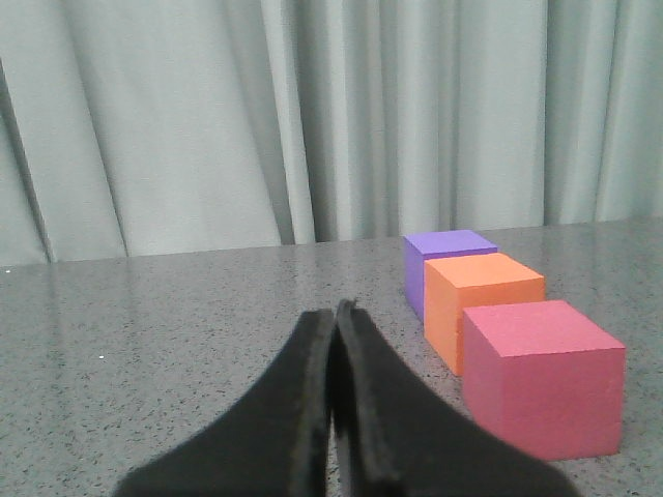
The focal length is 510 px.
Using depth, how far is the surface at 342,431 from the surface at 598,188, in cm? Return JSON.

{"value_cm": 67.7}

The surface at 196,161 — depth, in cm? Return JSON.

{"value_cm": 63.2}

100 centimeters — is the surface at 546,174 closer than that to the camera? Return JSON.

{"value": true}

